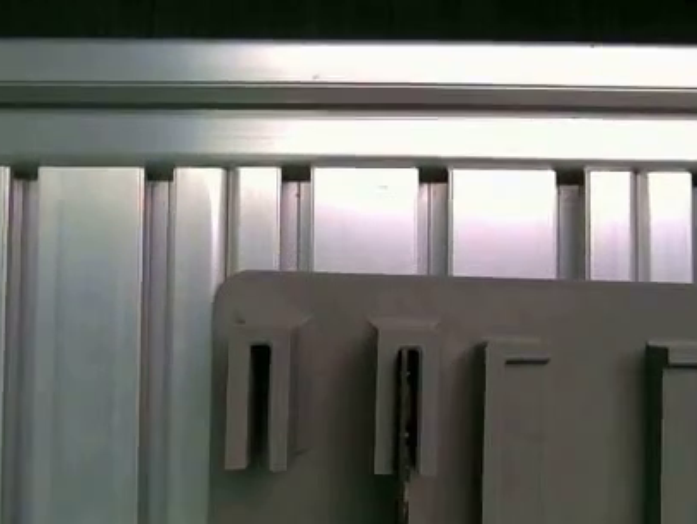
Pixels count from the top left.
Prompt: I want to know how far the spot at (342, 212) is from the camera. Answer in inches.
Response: About 7.7 inches.

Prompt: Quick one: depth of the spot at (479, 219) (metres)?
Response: About 0.194 metres.

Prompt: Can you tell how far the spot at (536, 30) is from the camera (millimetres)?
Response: About 1013 millimetres.

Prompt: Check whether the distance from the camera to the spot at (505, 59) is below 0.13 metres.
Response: No.

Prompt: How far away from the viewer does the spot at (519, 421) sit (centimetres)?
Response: About 17.5 centimetres.

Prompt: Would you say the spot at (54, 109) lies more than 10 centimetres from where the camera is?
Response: Yes.

